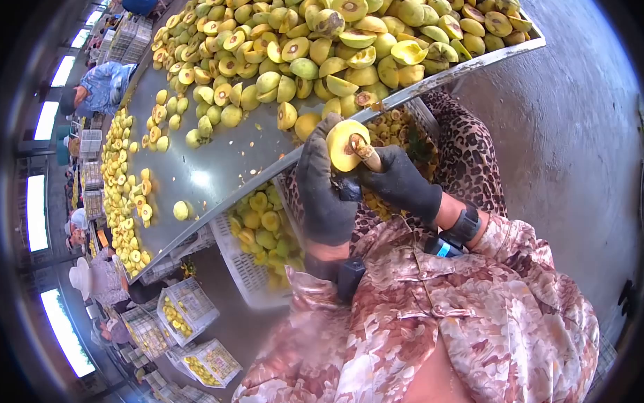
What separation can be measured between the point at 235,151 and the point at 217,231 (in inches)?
14.18

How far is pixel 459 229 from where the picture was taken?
0.788ft

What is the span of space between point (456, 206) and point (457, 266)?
85 millimetres

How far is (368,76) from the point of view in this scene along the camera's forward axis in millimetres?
345

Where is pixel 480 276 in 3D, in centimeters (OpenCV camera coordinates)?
(16.2, 7.9, 16.6)

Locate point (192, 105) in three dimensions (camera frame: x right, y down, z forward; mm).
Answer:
(-448, -324, 581)

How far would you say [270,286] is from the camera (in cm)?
85.8

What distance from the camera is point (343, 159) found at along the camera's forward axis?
0.908 feet

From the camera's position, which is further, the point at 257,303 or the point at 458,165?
the point at 257,303

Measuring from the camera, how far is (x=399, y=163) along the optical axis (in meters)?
0.264

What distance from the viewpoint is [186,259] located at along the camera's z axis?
47.10 inches

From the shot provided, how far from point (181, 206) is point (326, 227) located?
561mm

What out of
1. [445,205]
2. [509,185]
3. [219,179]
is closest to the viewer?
[445,205]

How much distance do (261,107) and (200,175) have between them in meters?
0.284

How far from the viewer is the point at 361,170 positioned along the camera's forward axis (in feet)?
0.978

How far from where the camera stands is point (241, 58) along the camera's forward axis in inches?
16.08

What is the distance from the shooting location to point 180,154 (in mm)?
595

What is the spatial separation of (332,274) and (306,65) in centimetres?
37.4

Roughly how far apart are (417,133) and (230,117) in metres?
0.542

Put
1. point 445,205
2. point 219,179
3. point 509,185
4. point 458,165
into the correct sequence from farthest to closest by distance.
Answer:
1. point 509,185
2. point 219,179
3. point 458,165
4. point 445,205

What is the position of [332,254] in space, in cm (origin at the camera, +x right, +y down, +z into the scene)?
(1.4, 7.5, 29.8)

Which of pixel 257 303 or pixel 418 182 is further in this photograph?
pixel 257 303
